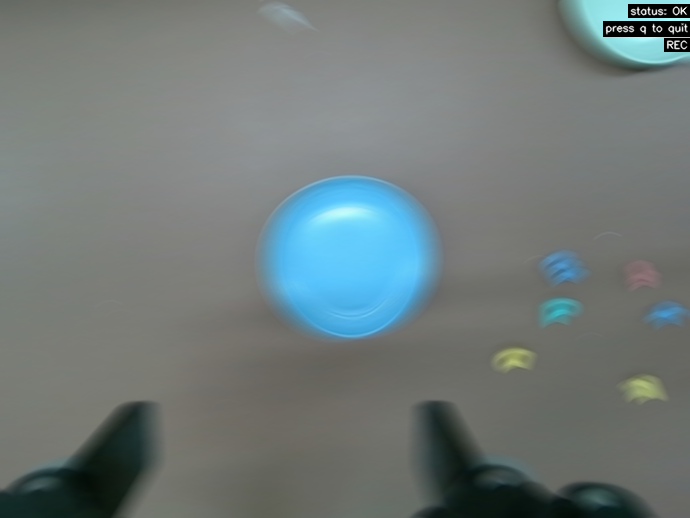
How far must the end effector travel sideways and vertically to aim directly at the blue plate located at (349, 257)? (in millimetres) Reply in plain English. Go 51 millimetres to the right and 4 millimetres up.
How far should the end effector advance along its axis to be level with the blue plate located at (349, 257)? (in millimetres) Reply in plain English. 409 millimetres ahead.
